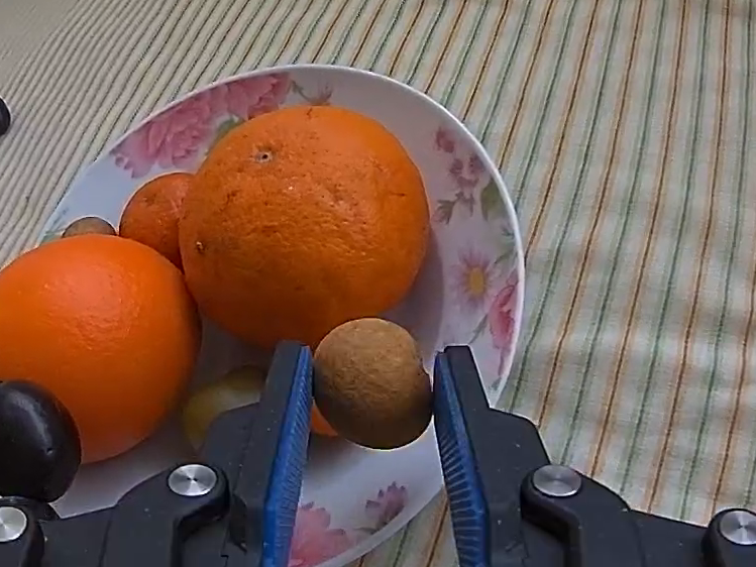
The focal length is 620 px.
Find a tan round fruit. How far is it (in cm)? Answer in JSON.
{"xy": [373, 389], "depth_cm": 11.2}
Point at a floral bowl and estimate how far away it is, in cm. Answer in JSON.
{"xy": [357, 499], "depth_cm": 14.4}
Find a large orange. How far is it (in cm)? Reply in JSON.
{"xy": [88, 317], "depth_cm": 14.6}
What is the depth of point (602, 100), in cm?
21.7
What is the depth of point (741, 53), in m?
0.207
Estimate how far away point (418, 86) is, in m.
0.246
